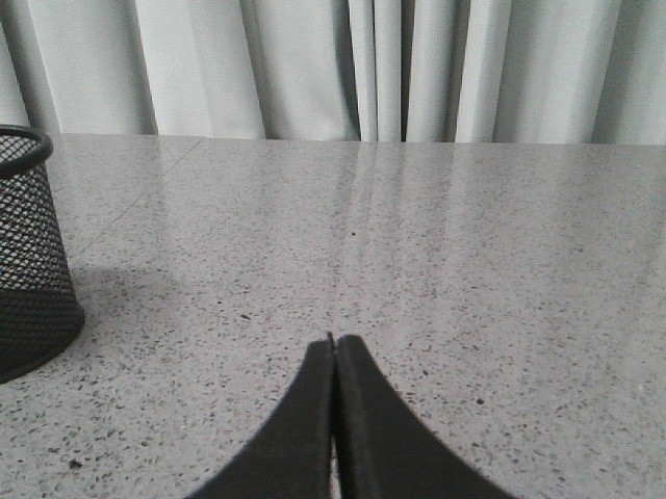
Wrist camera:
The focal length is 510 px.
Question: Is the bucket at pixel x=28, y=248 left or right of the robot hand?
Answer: Confirmed: left.

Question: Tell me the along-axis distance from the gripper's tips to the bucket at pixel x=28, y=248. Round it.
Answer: 4 inches in the pointing direction.

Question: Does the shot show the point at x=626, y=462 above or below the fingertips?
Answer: In the shot, the point at x=626, y=462 is below the fingertips.

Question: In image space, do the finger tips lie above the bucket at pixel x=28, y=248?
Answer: No.

